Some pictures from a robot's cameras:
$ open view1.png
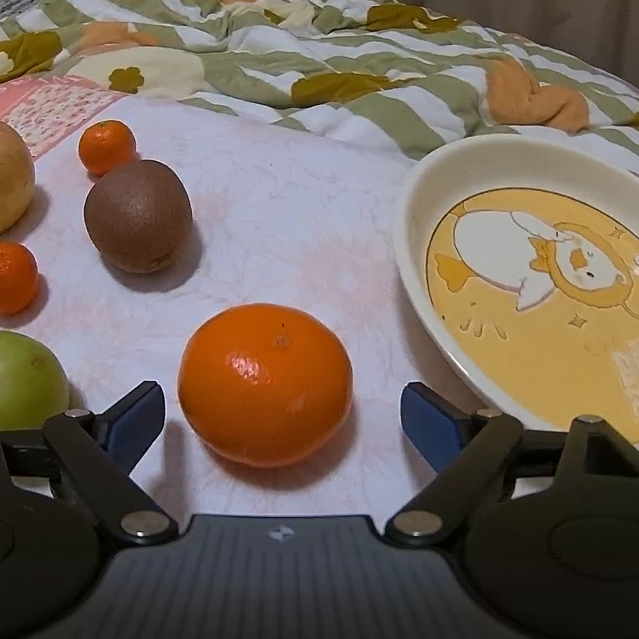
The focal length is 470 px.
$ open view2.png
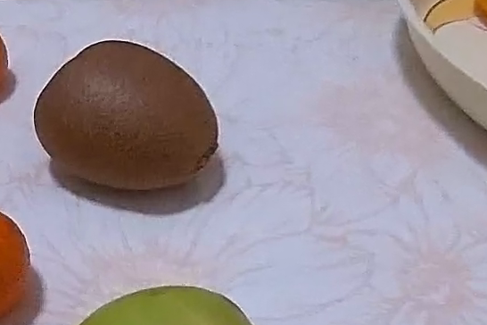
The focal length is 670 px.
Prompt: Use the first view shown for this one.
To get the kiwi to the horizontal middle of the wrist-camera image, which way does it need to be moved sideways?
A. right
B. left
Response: A. right

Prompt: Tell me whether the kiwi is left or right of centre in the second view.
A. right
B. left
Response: B. left

